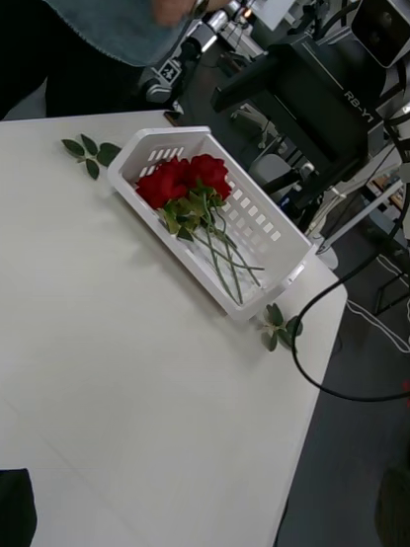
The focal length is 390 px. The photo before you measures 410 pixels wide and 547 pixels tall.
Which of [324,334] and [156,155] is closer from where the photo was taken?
[156,155]

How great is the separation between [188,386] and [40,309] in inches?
8.87

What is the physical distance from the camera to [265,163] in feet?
7.095

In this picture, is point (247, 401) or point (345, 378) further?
point (345, 378)

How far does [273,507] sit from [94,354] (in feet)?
1.029

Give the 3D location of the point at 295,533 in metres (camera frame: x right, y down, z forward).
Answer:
(0.352, 1.011, 1.447)

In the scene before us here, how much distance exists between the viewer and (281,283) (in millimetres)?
638

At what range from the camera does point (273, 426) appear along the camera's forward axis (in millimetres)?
598

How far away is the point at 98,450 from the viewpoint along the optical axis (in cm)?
41.5

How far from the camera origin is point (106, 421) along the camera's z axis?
0.441 meters

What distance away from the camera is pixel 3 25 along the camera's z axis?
0.859m

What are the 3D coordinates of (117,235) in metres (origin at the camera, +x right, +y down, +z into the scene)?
(-0.147, -0.063, 0.654)

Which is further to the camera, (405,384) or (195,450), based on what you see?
(405,384)

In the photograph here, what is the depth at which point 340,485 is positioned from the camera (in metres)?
1.742

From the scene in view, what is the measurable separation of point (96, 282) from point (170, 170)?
12.11 inches

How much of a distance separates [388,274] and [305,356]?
3.430 m

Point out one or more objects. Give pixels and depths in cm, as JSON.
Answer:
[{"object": "red flowers", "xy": [185, 179], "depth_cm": 80.0}]

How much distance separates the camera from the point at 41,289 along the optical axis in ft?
1.637
